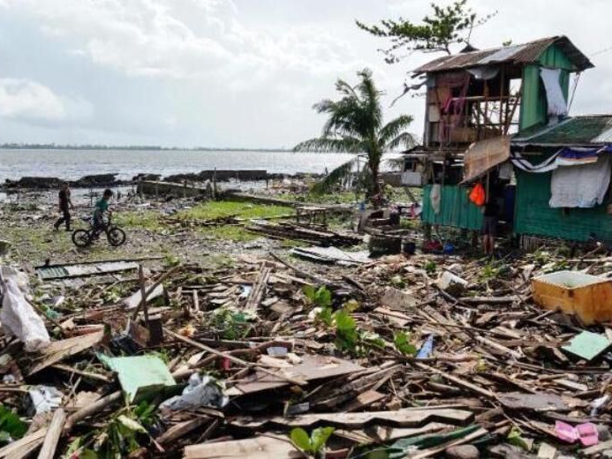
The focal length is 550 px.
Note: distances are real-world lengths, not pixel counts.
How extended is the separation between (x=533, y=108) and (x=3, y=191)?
4309 cm

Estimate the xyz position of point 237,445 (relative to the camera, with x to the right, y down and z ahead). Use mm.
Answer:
(-657, 2054, 5254)

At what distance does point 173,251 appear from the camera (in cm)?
1695

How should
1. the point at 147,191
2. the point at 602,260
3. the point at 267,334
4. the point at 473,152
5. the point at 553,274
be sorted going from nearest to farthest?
1. the point at 267,334
2. the point at 553,274
3. the point at 602,260
4. the point at 473,152
5. the point at 147,191

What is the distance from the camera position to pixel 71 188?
5160 cm

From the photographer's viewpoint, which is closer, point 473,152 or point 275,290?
point 275,290

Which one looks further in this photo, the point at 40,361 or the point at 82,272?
the point at 82,272

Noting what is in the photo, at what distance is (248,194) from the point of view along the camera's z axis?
3273 cm

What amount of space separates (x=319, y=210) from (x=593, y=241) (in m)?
11.2

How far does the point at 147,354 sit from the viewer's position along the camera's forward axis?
7.29 meters

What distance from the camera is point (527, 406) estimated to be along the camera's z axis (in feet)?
20.7

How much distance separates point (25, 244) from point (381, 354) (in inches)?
561

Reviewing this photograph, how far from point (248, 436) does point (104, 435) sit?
1410 millimetres

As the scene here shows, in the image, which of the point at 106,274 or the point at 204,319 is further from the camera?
the point at 106,274

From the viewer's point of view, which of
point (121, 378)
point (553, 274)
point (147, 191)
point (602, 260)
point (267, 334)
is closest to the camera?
point (121, 378)

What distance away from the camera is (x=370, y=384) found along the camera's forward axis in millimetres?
6514

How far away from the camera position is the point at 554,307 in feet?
31.0

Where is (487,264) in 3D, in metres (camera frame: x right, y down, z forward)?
(4.57, 0.88, 14.23)

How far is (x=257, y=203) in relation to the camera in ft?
102

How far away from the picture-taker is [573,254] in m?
14.8

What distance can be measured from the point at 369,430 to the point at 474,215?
13.9 m

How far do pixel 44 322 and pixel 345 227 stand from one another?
15381 millimetres

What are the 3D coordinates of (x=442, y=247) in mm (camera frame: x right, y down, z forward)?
(4259, 569, 17619)
